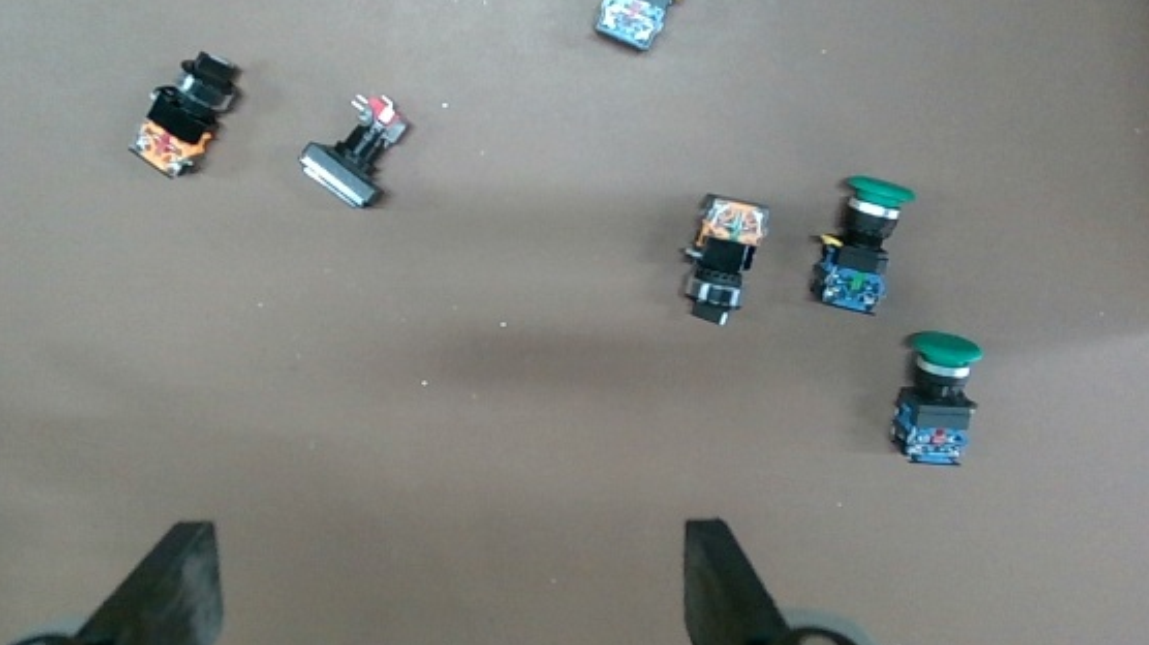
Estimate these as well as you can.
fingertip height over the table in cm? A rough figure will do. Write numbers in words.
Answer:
Thirty-six centimetres.
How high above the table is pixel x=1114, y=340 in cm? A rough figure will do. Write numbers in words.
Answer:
Zero centimetres.
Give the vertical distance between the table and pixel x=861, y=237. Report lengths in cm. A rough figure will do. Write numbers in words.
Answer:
Two centimetres.
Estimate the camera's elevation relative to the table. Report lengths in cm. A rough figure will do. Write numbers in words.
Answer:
Fifty-one centimetres.
